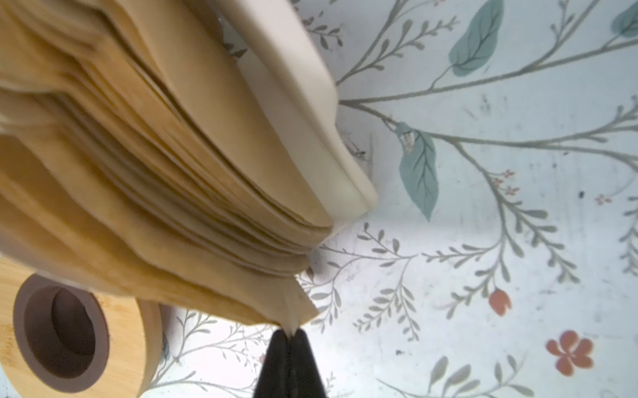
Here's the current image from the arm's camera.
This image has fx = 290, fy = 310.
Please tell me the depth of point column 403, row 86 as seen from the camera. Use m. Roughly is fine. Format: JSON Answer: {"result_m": 0.13}
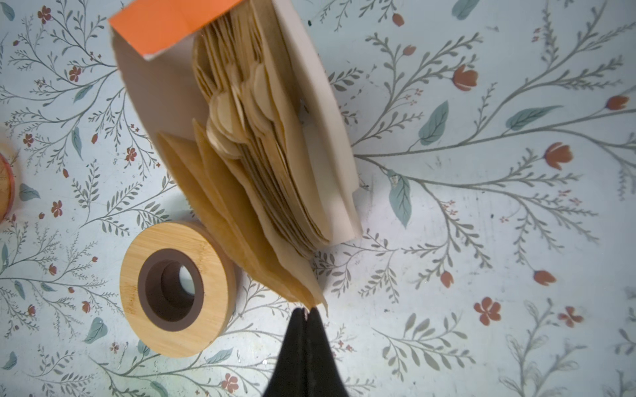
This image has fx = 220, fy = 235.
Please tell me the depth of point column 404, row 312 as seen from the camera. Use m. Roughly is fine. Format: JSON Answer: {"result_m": 0.16}
